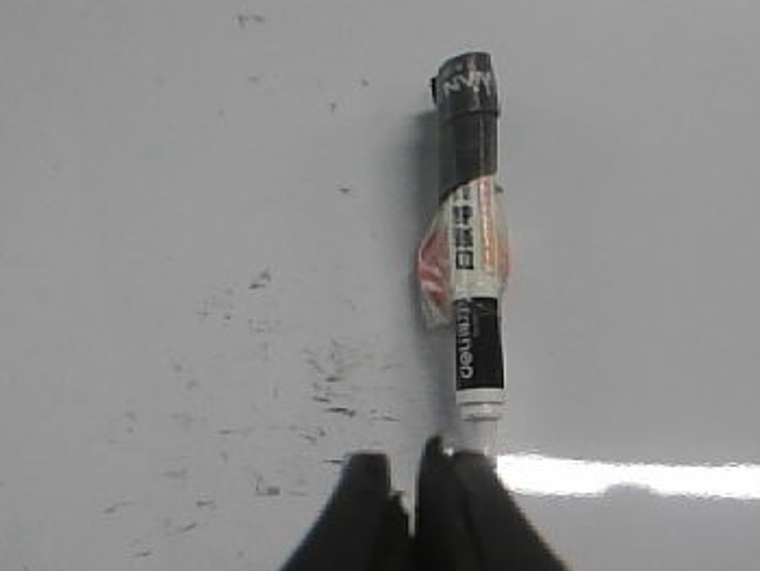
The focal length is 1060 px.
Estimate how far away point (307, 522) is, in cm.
33.1
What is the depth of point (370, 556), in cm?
9.7
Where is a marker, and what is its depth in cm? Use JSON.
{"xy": [467, 237], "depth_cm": 32.8}
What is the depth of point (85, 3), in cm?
36.4
